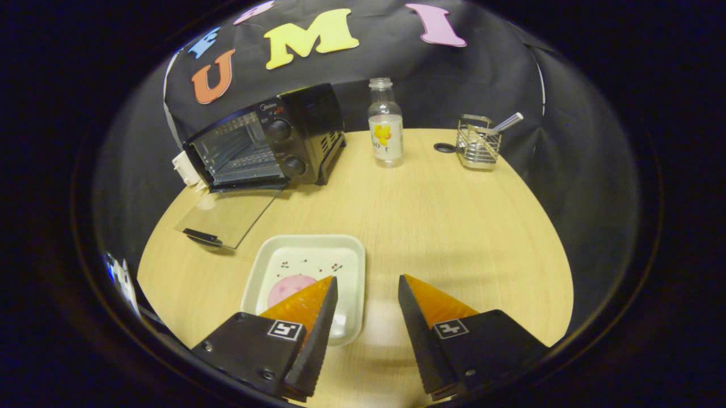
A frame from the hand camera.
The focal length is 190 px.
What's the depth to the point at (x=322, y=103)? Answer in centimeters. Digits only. 31.0
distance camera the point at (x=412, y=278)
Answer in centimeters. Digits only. 13.0
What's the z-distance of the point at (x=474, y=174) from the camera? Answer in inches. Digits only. 12.0
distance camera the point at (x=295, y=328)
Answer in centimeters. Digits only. 6.2
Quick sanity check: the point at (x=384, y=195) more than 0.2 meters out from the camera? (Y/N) Y
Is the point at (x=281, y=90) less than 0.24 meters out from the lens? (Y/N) N
